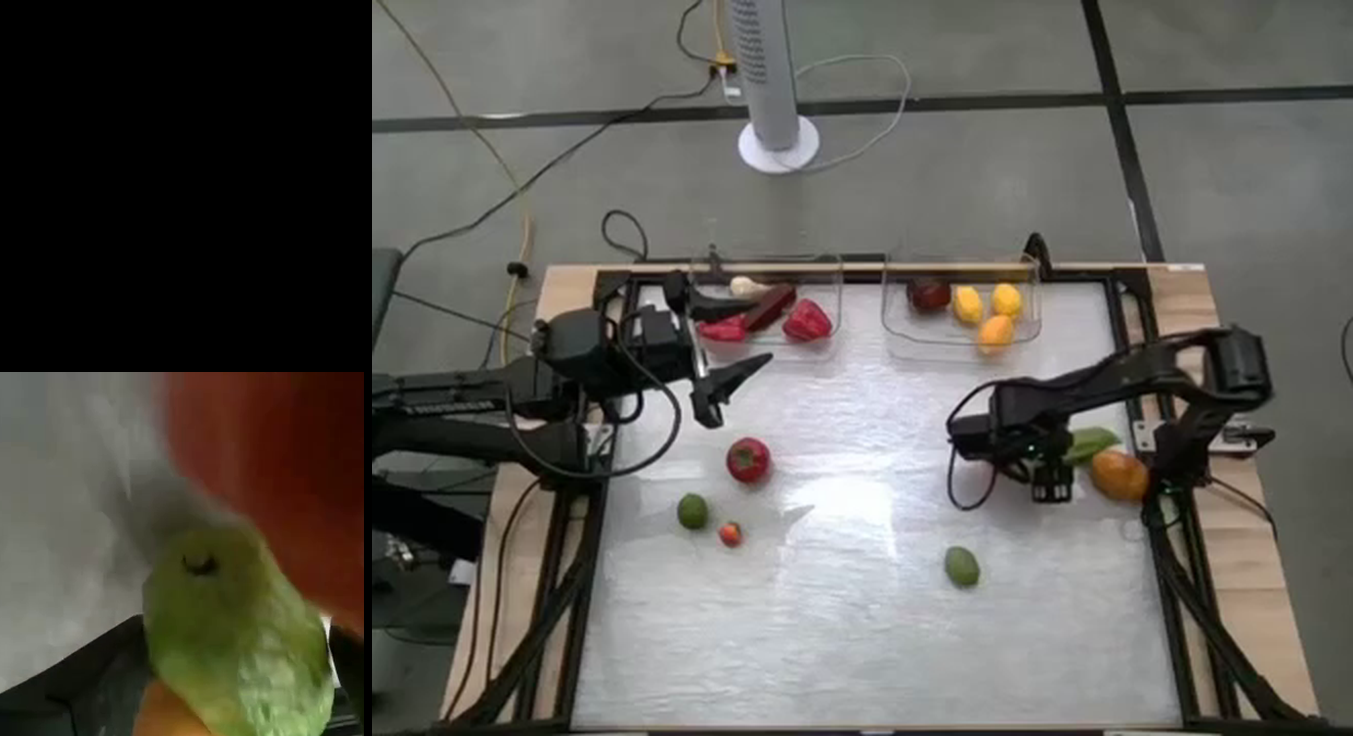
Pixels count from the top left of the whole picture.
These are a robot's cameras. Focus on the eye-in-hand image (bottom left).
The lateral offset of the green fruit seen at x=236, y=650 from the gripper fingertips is 3 mm to the left.
